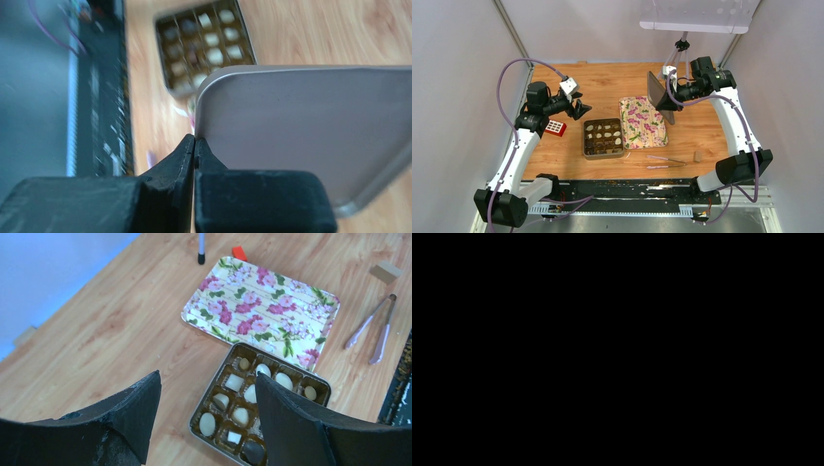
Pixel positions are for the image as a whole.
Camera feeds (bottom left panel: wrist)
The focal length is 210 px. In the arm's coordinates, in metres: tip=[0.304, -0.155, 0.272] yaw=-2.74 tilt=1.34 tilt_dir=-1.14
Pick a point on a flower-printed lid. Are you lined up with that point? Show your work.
Flower-printed lid: pixel (262, 313)
Spot straight below the gripper: (222, 420)
Offset right in the image ≈ 0.093 m
Offset up in the image ≈ 0.228 m
Image right, in the arm's axes = (cos(yaw), sin(yaw)) = (cos(-2.74), sin(-2.74)) = (-0.920, -0.391)
Image up, in the arm's axes = (-sin(yaw), cos(yaw)) = (0.391, -0.920)
Move = offset right * image right + offset up * image up = 0.093 * (-0.920, -0.391) + 0.228 * (0.391, -0.920) = (0.004, -0.246) m
Goal = tip + move = (0.304, -0.155) + (0.004, -0.246) = (0.308, -0.401) m
Length of the move = sqrt(0.004^2 + (-0.246)^2) = 0.246 m
Lined up (within 0.02 m)? 0.246 >= 0.02, so no
